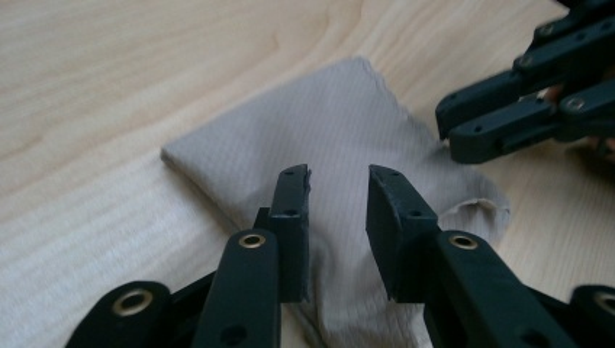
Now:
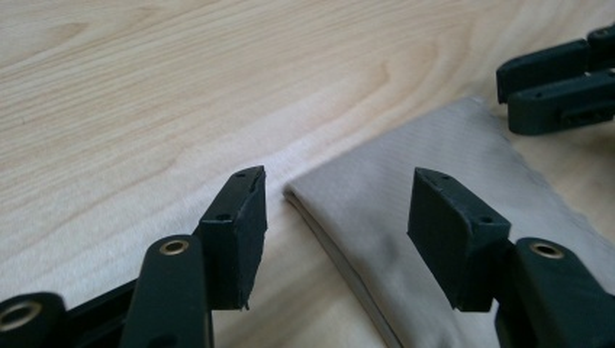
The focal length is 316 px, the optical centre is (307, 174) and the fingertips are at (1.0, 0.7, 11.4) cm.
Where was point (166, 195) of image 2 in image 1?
[30, 171]
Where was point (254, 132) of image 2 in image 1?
[134, 104]
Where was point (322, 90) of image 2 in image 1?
[209, 61]
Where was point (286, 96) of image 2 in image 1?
[170, 69]
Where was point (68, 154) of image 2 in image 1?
out of view
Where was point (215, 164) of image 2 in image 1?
[90, 136]
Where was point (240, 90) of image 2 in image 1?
[119, 65]
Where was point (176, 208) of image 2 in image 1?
[38, 186]
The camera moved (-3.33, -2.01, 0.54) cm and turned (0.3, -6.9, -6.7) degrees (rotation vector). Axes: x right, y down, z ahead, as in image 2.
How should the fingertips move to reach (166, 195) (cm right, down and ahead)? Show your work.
Same point in image 1: (30, 171)
Lens distortion: small
With the camera's turn undone = (30, 171) rotated by (-0.3, 6.9, 6.7) degrees = (93, 146)
Shift in x = 93 - 166 = -73 px
Pixels from centre = 93 - 307 = -214 px
Depth = (focal length * move right - pixels from centre * move ahead) / shift = (316 * (-3.33) - (-214) * 0.54) / (-73) = (-1052.28 - (-115.56)) / (-73) = -936.72 / (-73) = 12.8 cm
Right of the camera = (x - centre x) * depth / focal length = (166 - 307) * 12.8 / 316 = -5.7 cm
Down from the camera = (y - centre y) * depth / focal length = (195 - 174) * 12.8 / 316 = 0.9 cm
Offset = (right, down, depth) - fingertips = (-5.7, 0.9, 12.8) - (1.0, 0.7, 11.4) = (-6.7, 0.2, 1.4) cm
Between the fingers? no
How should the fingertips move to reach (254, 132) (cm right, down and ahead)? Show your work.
Same point in image 1: (134, 104)
Lens distortion: small
With the camera's turn undone = (134, 104) rotated by (-0.3, 6.9, 6.7) degrees = (189, 93)
Shift in x = 189 - 254 = -65 px
Pixels from centre = 189 - 307 = -118 px
Depth = (focal length * move right - pixels from centre * move ahead) / shift = (316 * (-3.33) - (-118) * 0.54) / (-65) = (-1052.28 - (-63.72)) / (-65) = -988.56 / (-65) = 15.2 cm
Right of the camera = (x - centre x) * depth / focal length = (254 - 307) * 15.2 / 316 = -2.5 cm
Down from the camera = (y - centre y) * depth / focal length = (132 - 174) * 15.2 / 316 = -2.0 cm
Offset = (right, down, depth) - fingertips = (-2.5, -2.0, 15.2) - (1.0, 0.7, 11.4) = (-3.5, -2.7, 3.8) cm
Between the fingers? no
